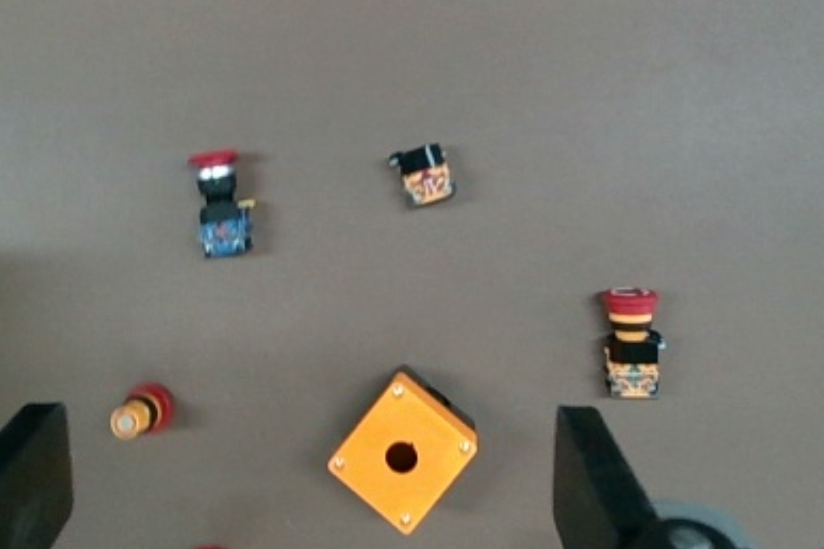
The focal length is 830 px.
[INFO] true width of the block at (414, 441): 7.3 cm
